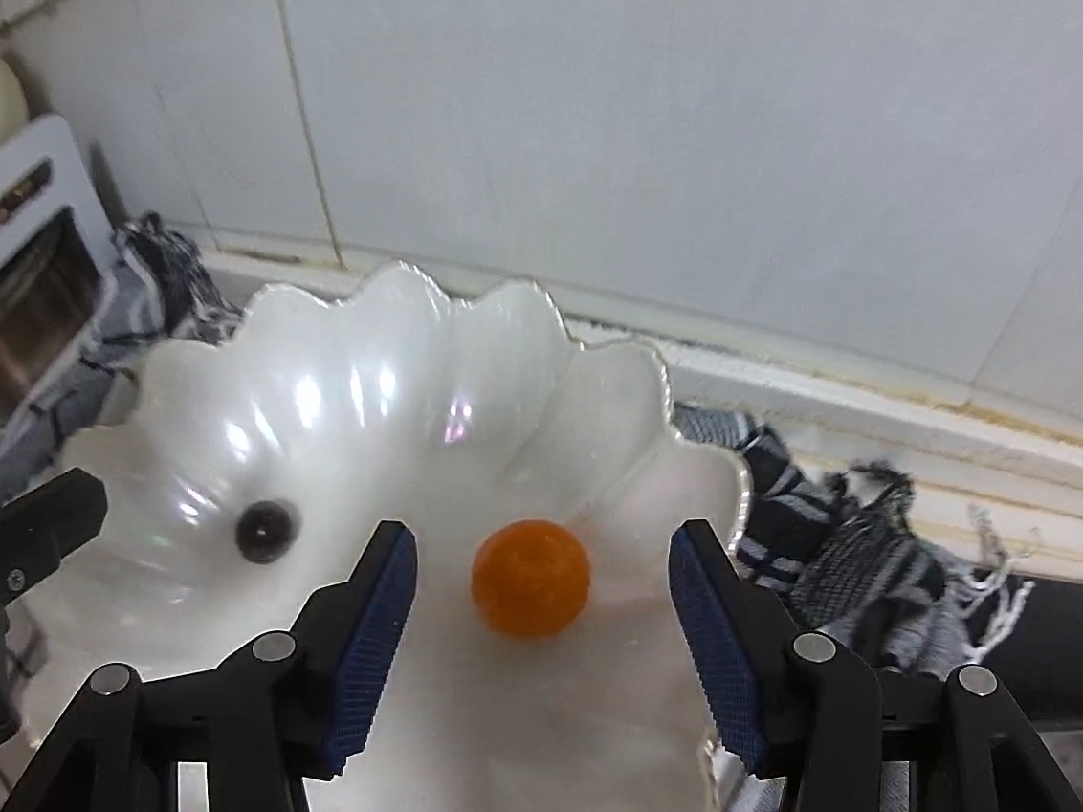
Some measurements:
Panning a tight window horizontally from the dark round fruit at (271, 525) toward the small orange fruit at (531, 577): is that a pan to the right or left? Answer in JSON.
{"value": "right"}

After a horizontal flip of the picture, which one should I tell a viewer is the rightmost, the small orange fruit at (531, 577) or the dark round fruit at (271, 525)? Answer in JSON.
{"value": "the dark round fruit"}

